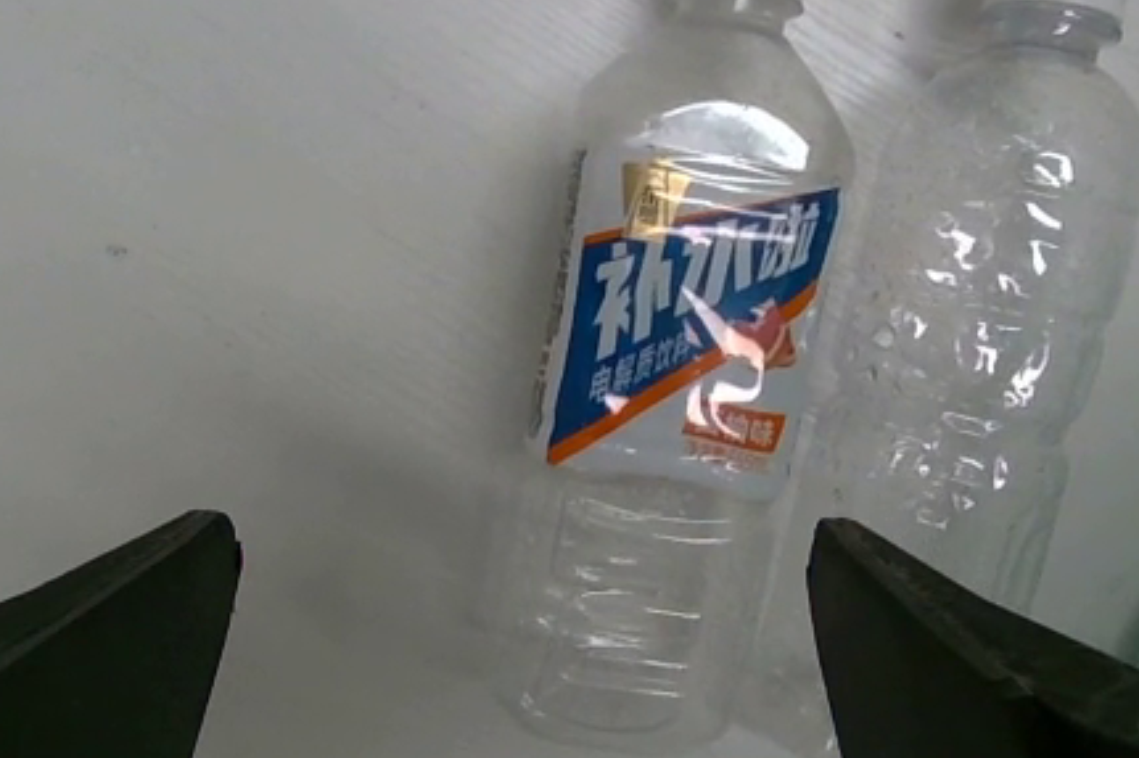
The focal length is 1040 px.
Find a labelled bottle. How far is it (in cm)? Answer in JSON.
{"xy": [717, 159], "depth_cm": 21.7}
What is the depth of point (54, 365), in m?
0.283
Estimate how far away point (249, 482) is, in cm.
29.1
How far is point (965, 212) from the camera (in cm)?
27.7
